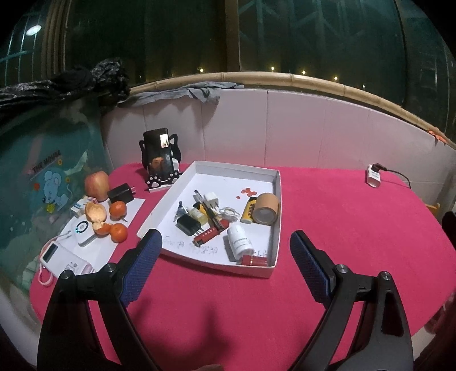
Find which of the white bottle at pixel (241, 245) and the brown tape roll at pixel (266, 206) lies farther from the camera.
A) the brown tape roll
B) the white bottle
A) the brown tape roll
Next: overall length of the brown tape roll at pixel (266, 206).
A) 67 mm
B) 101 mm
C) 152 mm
A) 67 mm
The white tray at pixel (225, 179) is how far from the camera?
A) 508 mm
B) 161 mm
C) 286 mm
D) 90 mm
A) 508 mm
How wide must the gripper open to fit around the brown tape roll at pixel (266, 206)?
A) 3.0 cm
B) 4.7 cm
B) 4.7 cm
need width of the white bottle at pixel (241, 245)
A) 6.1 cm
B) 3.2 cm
B) 3.2 cm
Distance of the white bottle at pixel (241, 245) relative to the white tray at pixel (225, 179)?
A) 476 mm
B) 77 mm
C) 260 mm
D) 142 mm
C) 260 mm
